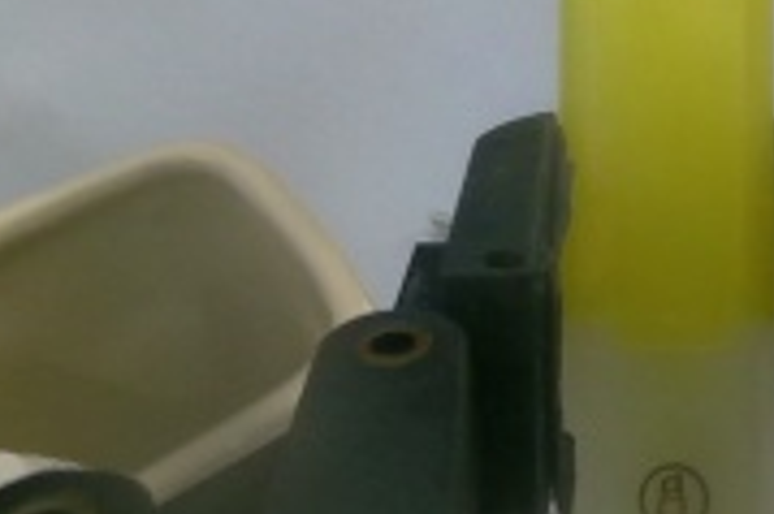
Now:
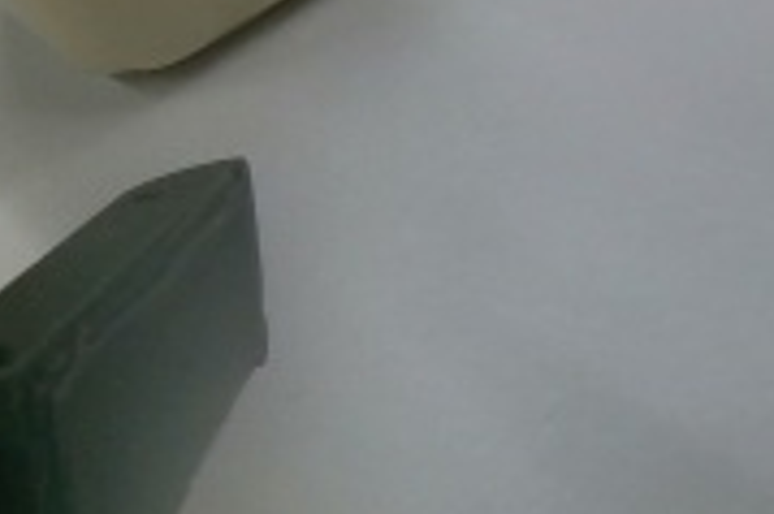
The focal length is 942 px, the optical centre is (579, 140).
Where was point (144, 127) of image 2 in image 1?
out of view
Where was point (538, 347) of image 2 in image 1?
out of view
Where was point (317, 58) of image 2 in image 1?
out of view
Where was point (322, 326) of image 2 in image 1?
out of view
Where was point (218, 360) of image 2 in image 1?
on the gripper
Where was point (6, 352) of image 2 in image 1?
on the gripper
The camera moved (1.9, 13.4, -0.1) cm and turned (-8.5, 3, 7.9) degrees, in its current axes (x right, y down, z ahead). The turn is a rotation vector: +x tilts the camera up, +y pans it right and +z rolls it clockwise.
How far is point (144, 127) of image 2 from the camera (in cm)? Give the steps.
Same point in image 1: out of view, so can't triangulate
Estimated depth ≈ 19.5 cm
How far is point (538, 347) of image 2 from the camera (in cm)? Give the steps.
Same point in image 1: out of view, so can't triangulate
Estimated depth ≈ 15.1 cm
